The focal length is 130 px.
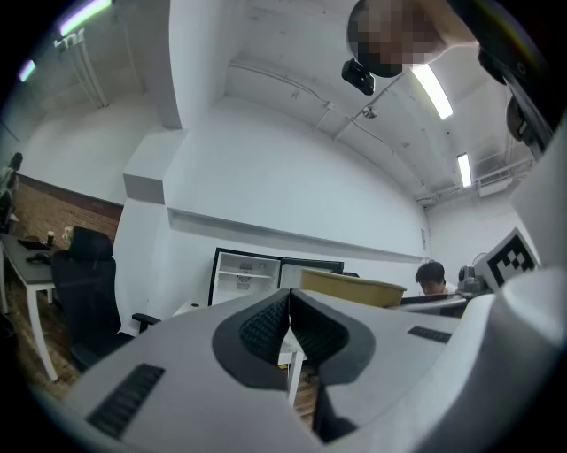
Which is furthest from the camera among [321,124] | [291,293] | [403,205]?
[403,205]

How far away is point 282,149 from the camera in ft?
4.54

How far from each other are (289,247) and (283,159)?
0.94 m

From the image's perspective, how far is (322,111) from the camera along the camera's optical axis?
1405 mm

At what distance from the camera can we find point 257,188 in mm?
1180

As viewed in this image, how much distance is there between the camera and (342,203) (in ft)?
5.16

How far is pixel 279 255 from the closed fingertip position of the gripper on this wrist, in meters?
1.21

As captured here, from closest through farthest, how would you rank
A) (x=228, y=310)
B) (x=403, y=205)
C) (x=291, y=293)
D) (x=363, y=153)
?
(x=228, y=310) < (x=291, y=293) < (x=363, y=153) < (x=403, y=205)

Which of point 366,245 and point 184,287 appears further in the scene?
point 366,245

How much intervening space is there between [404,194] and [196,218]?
13.286 feet

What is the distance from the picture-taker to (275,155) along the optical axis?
133.2 cm

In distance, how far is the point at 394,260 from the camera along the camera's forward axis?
2014 mm

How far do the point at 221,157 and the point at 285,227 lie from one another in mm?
894

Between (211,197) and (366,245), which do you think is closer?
(211,197)

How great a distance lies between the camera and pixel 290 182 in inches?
52.30

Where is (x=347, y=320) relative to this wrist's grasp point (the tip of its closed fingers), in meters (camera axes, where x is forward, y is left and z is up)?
(-0.052, -0.025, 0.003)

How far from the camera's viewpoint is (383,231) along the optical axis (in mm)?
1842

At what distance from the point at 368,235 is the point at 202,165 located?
2.11m

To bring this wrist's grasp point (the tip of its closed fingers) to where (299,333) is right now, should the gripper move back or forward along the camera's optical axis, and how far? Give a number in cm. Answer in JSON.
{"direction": "back", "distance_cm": 2.2}

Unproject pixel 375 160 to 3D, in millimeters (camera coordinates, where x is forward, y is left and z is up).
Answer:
(2058, -1662, 1200)

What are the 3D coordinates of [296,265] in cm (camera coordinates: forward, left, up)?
(71.3, -6.1, -22.3)

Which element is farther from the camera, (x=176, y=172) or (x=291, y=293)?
(x=176, y=172)

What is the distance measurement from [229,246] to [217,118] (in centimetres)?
140.5

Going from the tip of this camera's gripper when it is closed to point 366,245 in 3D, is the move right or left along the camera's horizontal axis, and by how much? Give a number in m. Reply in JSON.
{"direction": "right", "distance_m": 1.069}

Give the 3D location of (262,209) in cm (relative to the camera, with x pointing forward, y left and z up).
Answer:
(116.1, 19.8, 14.2)

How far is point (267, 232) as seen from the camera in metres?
1.29

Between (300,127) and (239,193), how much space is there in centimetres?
130.7
